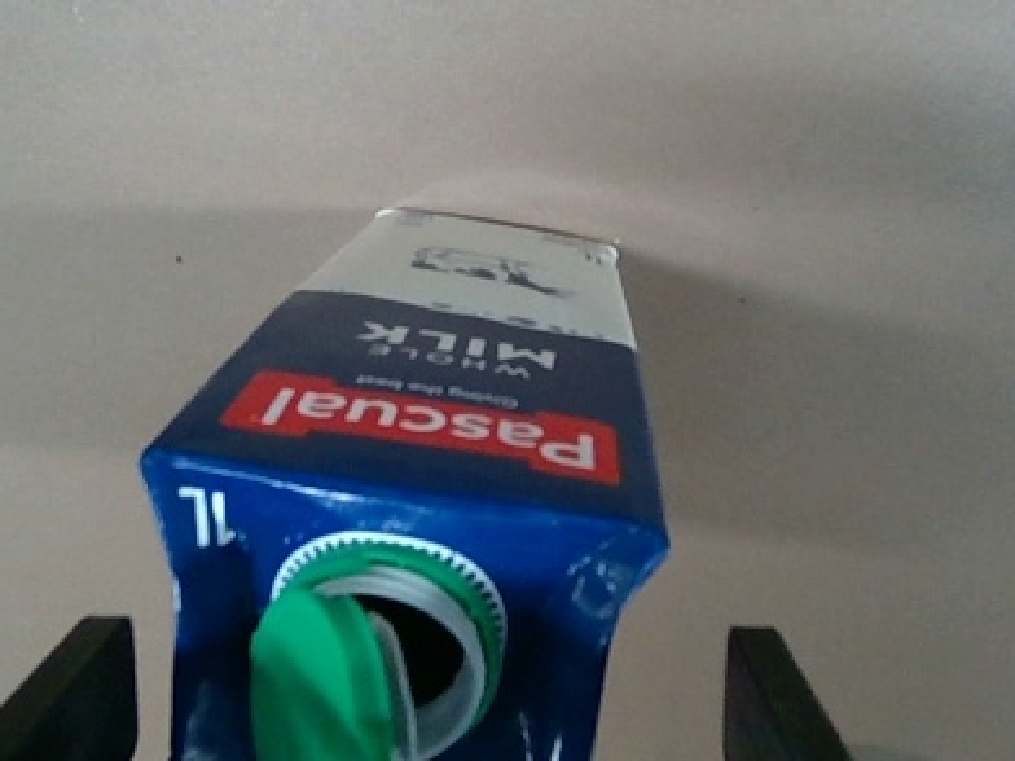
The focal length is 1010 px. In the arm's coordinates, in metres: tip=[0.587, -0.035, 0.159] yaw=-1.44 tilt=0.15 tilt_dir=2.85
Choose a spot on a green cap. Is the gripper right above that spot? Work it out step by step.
Green cap: pixel (322, 692)
Going straight down, the gripper lands at: (431, 680)
Offset right in the picture ≈ -0.007 m
Offset up in the picture ≈ 0.027 m
Picture right, in the arm's axes = (cos(yaw), sin(yaw)) = (cos(-1.44), sin(-1.44)) = (0.130, -0.991)
Picture up, in the arm's axes = (-sin(yaw), cos(yaw)) = (0.991, 0.130)
Move = offset right * picture right + offset up * picture up = -0.007 * (0.130, -0.991) + 0.027 * (0.991, 0.130) = (0.026, 0.010) m
New position = tip + move = (0.587, -0.035) + (0.026, 0.010) = (0.613, -0.025) m
Length of the move = sqrt(0.026^2 + 0.010^2) = 0.028 m
Lined up (within 0.02 m)? 0.028 >= 0.02, so no
